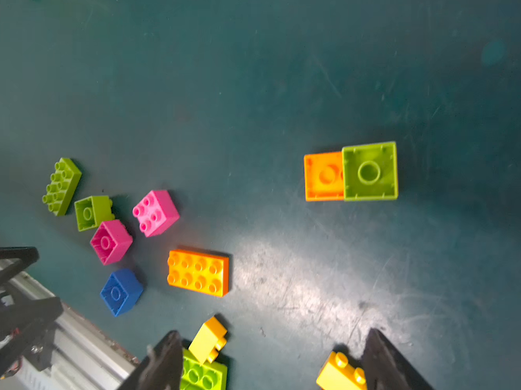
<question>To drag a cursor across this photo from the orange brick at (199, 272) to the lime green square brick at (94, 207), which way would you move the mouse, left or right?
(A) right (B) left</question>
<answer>(B) left</answer>
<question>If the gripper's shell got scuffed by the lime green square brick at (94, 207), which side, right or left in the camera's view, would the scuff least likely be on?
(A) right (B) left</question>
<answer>(A) right</answer>
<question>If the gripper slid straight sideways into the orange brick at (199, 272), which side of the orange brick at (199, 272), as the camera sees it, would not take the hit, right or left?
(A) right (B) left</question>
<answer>(B) left</answer>
